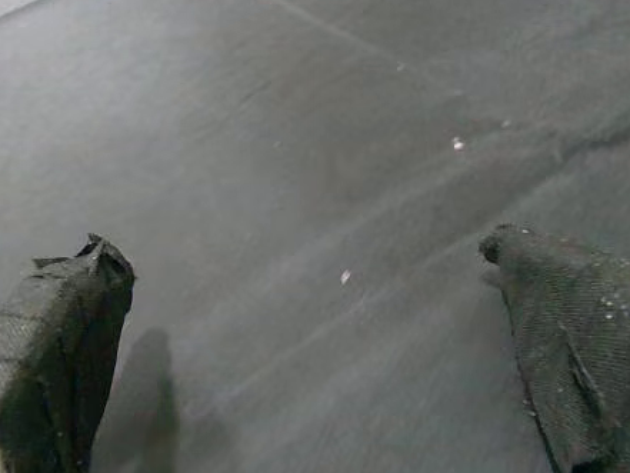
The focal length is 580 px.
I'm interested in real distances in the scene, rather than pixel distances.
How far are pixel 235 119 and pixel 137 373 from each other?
8.5 centimetres

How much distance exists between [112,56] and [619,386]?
19.4 cm

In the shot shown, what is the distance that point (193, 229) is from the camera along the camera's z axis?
0.486 feet

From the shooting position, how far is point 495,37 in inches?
7.26

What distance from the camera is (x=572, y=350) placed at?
0.080 m

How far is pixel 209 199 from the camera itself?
0.507ft

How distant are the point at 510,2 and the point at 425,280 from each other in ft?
0.382

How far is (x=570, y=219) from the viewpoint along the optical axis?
0.449 ft

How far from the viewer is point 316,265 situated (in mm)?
136

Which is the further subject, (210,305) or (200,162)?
(200,162)

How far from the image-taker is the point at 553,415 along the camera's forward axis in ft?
0.271

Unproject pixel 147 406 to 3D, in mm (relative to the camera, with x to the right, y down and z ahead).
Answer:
(-34, 34, 117)

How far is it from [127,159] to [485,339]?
112mm

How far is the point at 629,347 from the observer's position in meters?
0.070

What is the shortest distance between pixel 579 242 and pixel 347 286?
5.2 cm

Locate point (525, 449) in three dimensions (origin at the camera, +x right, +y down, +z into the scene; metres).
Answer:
(0.035, 0.036, 0.103)

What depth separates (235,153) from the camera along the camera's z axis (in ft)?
0.544

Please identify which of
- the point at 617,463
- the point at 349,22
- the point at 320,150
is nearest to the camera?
the point at 617,463

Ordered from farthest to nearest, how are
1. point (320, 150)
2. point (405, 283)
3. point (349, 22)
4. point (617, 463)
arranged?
point (349, 22)
point (320, 150)
point (405, 283)
point (617, 463)

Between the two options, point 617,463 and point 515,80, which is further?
point 515,80

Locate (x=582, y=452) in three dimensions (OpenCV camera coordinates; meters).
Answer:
(0.033, 0.027, 0.077)

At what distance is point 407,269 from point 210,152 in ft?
0.228

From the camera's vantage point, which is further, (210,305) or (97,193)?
(97,193)
